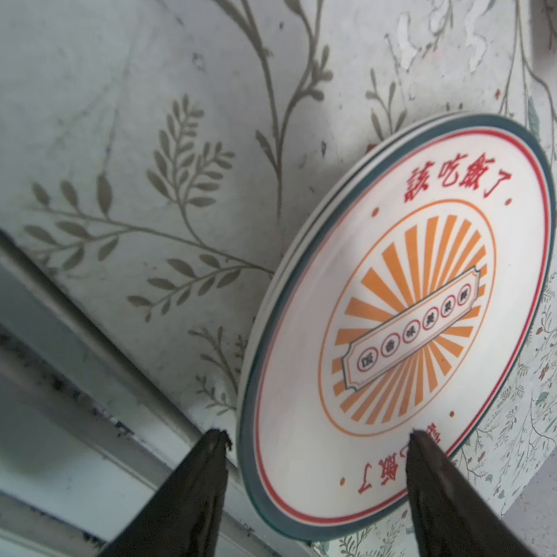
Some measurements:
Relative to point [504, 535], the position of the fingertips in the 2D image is higher.
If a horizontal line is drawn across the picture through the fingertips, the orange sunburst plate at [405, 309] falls above it.
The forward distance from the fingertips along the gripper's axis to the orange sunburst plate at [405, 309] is 2 inches.
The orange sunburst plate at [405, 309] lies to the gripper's right.
